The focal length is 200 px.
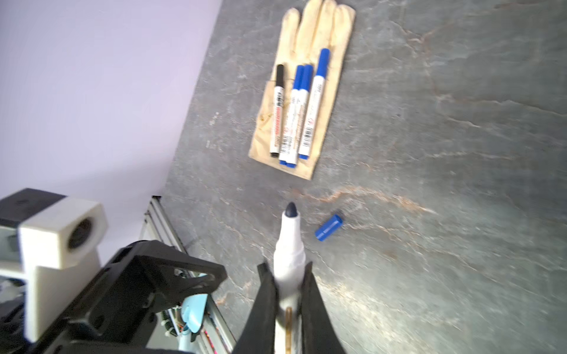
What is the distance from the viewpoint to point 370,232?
21.3cm

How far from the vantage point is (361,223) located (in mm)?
220

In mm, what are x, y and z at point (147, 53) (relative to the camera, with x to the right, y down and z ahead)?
(-351, -274, 498)

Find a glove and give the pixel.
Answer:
(339, 33)

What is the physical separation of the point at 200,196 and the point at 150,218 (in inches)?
11.33

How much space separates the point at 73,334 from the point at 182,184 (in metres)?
0.40

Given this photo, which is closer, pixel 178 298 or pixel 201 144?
pixel 178 298

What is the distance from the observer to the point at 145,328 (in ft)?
0.58

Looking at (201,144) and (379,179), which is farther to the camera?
(201,144)

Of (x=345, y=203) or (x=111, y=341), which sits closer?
(x=111, y=341)

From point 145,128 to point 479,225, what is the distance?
690 millimetres

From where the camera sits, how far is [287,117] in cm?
28.7

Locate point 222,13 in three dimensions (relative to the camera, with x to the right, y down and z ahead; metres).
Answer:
(-0.167, -0.380, 0.513)

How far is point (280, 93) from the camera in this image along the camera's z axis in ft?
1.00

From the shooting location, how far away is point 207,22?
55.2 cm

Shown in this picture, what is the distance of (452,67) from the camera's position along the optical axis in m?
0.19

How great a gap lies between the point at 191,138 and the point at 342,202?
44.1cm

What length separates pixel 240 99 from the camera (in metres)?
0.41
